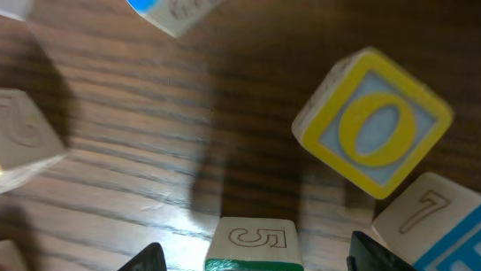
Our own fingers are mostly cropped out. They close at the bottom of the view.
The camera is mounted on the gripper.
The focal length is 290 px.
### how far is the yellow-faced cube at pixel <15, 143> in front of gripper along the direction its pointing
Approx. 1.4 cm.

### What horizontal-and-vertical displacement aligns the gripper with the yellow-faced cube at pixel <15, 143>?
Just 7.6 cm to the left and 3.7 cm up.

